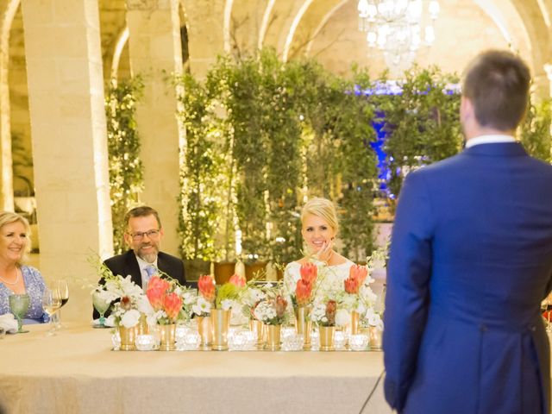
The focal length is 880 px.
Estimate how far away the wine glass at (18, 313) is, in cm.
445.7
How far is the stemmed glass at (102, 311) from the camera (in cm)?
435.9
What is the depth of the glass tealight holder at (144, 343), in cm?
386.3
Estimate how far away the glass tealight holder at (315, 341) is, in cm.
391.1
